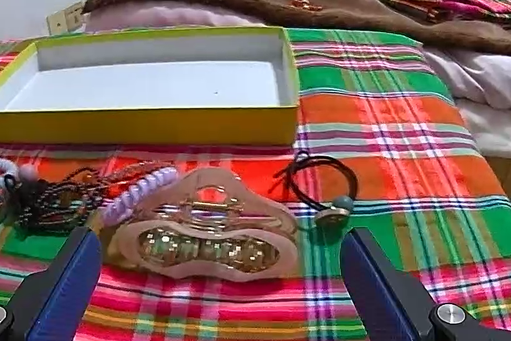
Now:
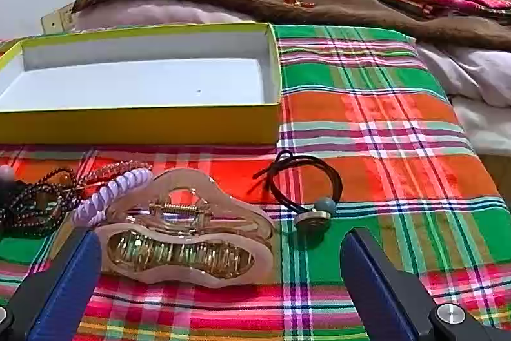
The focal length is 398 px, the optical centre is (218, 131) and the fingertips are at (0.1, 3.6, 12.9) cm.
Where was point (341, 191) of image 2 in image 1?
[357, 190]
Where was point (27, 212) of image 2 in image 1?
[52, 210]
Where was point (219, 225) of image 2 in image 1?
[247, 221]
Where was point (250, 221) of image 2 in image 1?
[274, 218]
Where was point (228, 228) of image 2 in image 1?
[255, 224]
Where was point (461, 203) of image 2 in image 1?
[470, 201]
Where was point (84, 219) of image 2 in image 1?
[114, 217]
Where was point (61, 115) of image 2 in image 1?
[79, 116]
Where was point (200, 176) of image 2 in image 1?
[228, 175]
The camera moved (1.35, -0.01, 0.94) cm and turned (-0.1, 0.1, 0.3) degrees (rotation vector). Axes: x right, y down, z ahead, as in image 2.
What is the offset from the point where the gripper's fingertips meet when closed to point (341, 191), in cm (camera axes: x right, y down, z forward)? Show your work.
Same point in image 1: (357, 190)
Lens distortion: too large to triangulate
Depth ≈ 23.2 cm
Right of the camera ≈ 7.5 cm
Down from the camera ≈ 3.7 cm
Offset = (right, down, depth) - fingertips = (7.5, 3.7, 23.2) - (0.1, 3.6, 12.9) = (7.4, 0.1, 10.3) cm
If I closed now, would that point be between the fingertips? no
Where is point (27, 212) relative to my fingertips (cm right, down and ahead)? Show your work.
Same point in image 1: (52, 210)
Lens distortion: too large to triangulate
Depth ≈ 22.4 cm
Right of the camera ≈ -11.9 cm
Down from the camera ≈ 5.0 cm
Offset = (right, down, depth) - fingertips = (-11.9, 5.0, 22.4) - (0.1, 3.6, 12.9) = (-12.0, 1.4, 9.5) cm
If I closed now, would that point be between the fingertips? no
